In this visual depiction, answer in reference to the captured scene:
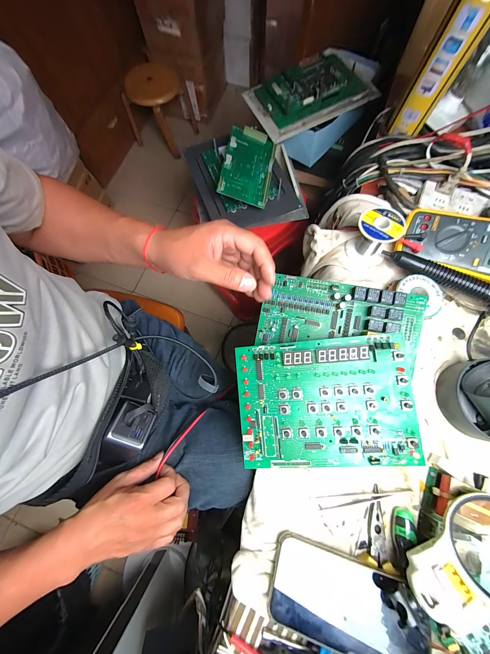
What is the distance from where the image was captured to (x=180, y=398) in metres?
0.457

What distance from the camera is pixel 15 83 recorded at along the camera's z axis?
1.963 feet

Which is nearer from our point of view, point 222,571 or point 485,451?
point 485,451

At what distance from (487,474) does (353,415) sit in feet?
0.659

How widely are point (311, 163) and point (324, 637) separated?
92.2 cm

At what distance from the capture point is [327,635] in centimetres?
24.4

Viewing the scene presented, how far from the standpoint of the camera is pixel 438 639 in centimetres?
24.3

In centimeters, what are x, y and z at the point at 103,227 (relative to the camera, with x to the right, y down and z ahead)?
(-17.1, -12.0, 28.4)

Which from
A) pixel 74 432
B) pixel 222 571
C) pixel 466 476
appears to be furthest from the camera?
pixel 222 571

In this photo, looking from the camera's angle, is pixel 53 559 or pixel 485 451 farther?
pixel 485 451

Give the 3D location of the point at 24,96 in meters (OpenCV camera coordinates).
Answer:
(-0.584, -0.610, 0.620)

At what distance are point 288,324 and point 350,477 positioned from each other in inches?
8.79

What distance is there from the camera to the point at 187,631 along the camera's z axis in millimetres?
510

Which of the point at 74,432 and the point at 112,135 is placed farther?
the point at 112,135

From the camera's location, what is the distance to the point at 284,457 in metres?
0.304

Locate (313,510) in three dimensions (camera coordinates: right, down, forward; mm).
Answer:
(88, 235, 300)

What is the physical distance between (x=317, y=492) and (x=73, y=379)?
331mm

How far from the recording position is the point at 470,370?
324 mm

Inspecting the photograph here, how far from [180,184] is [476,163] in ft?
4.623

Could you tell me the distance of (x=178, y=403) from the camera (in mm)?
456

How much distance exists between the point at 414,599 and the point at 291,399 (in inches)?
8.69

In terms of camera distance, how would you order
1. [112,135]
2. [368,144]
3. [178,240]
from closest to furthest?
1. [178,240]
2. [368,144]
3. [112,135]

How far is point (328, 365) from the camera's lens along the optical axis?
1.004 feet
